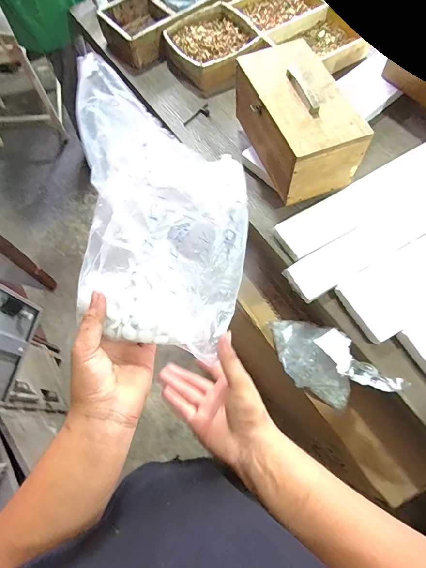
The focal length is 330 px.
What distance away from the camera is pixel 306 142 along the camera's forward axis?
0.70 metres

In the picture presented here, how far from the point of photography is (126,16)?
115.7cm

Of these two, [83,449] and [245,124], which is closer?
[83,449]

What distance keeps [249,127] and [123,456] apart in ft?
2.71

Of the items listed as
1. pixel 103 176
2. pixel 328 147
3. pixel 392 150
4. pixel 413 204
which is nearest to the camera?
pixel 103 176

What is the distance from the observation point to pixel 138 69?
110.6cm

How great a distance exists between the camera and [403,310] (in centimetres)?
72.3

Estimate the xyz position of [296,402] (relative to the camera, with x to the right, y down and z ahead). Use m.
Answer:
(0.314, 0.444, 1.242)

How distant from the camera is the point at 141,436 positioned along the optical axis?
4.333 ft

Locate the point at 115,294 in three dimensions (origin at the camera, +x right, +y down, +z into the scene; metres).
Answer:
(-0.110, 0.012, 0.375)

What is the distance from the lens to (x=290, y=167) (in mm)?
723

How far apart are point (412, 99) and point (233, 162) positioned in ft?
2.92

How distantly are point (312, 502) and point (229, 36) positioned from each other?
49.97 inches

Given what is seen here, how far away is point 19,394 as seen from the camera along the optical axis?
3.148 feet

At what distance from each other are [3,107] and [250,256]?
2.19 metres

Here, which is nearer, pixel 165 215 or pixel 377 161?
pixel 165 215

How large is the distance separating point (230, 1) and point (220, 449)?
4.566 feet

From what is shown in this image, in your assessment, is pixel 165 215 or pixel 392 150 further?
pixel 392 150

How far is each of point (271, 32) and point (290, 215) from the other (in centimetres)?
72.7

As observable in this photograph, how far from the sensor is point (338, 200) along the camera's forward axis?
2.779 feet

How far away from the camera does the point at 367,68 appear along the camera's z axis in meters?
1.00

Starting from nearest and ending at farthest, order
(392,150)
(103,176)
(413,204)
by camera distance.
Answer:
(103,176) < (413,204) < (392,150)

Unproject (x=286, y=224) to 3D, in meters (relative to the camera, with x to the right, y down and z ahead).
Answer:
(0.184, -0.149, 0.828)
